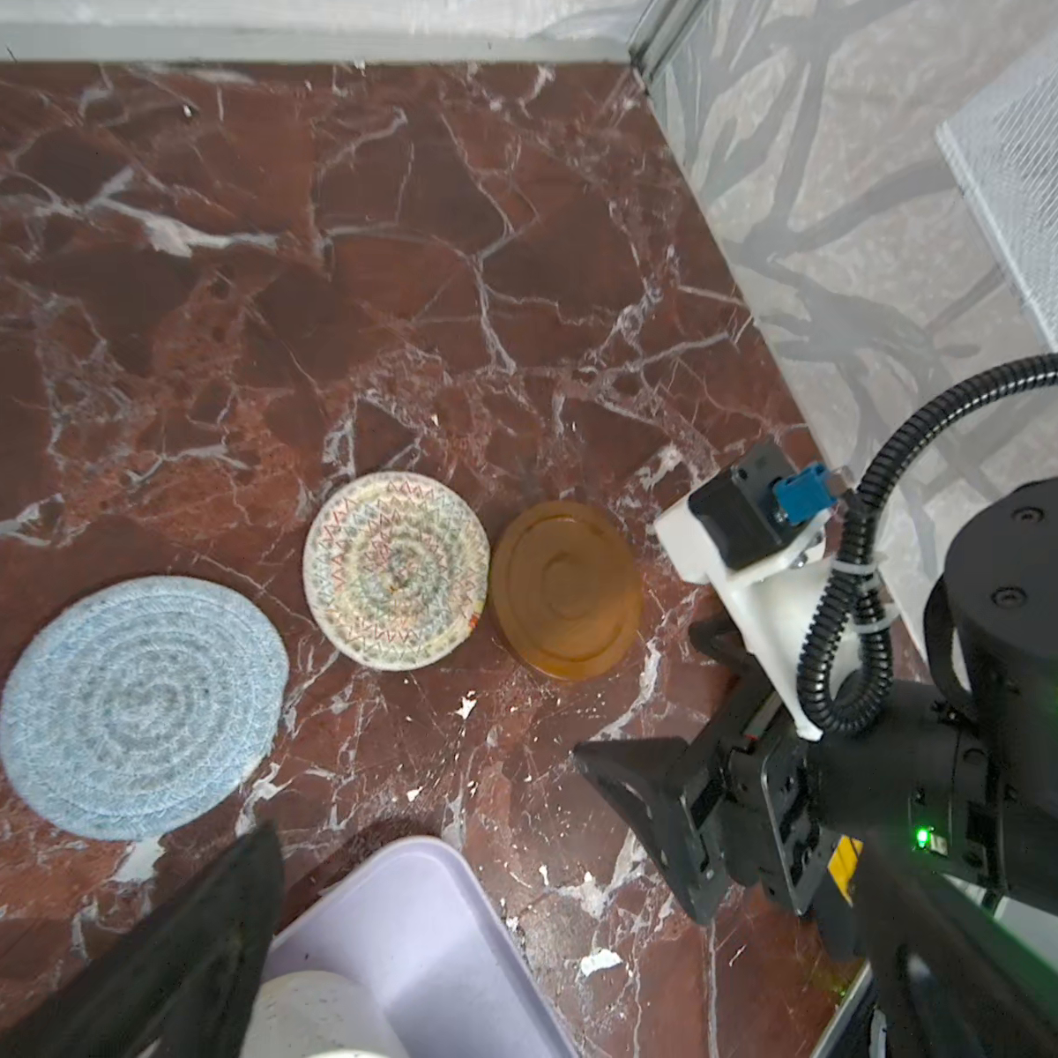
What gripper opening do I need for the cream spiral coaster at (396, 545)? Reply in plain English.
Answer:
That'd be about 10.1cm.
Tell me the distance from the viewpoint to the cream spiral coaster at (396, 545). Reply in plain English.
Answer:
It's about 33.8cm away.
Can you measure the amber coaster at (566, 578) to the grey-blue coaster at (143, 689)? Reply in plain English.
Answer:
Straight line: 22.7cm.
